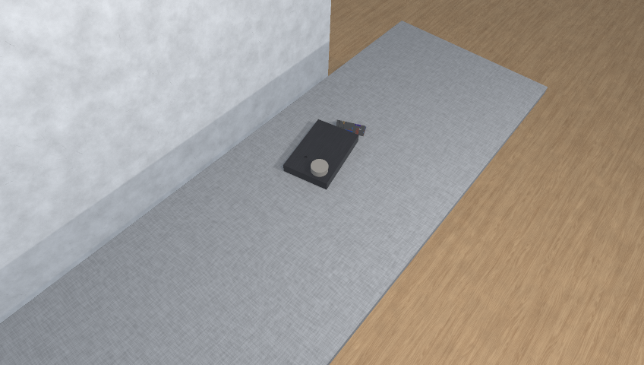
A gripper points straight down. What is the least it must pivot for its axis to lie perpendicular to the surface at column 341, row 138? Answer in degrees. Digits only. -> 0
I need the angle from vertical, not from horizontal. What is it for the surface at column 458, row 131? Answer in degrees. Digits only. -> 90
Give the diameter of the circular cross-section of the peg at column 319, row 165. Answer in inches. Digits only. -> 1.7
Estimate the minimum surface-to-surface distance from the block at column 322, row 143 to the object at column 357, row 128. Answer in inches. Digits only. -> 0.3
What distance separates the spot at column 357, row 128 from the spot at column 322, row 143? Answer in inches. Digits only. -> 4.2
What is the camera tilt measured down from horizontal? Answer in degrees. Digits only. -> 53
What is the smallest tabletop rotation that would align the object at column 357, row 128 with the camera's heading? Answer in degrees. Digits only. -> 76
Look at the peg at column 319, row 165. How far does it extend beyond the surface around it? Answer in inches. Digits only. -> 0.6
